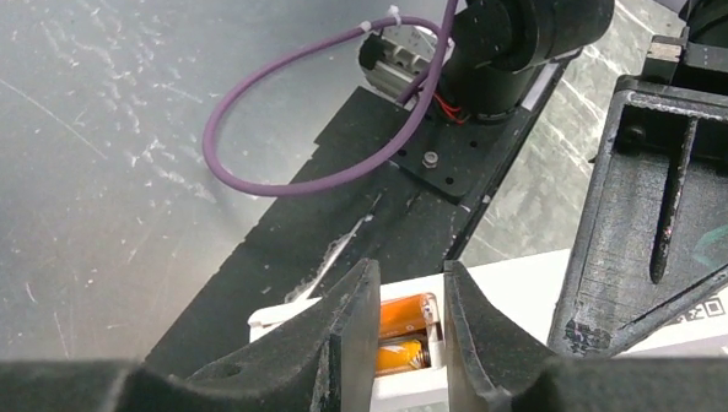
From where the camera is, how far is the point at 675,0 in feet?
1.777

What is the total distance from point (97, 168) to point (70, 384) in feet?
1.211

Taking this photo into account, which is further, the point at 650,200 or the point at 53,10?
the point at 53,10

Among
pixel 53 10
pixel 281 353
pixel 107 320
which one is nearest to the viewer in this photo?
pixel 281 353

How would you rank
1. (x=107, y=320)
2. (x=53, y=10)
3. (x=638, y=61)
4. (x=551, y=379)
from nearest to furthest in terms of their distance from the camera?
(x=551, y=379)
(x=107, y=320)
(x=53, y=10)
(x=638, y=61)

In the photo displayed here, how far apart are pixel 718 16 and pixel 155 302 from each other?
0.318 meters

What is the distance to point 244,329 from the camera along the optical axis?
0.327 m

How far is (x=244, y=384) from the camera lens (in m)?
0.068

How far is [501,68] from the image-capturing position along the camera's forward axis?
0.337 metres

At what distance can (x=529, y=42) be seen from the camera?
0.303 m

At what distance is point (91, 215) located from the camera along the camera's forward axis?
1.158ft

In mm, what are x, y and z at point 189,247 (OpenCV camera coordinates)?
(-108, 26, 349)

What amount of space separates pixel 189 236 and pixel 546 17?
0.255m

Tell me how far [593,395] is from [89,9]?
0.485 m

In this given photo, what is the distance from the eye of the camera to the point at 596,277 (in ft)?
0.473

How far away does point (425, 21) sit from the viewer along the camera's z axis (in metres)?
0.457

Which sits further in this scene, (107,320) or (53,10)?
(53,10)

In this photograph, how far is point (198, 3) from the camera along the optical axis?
0.446m

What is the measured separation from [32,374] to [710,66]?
175 mm

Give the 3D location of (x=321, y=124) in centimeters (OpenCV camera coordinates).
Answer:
(-3.0, -6.0, 40.2)

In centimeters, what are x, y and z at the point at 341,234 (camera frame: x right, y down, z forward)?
(-1.3, 1.9, 36.1)

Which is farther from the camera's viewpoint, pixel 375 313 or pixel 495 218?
pixel 495 218

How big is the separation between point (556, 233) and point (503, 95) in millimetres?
111
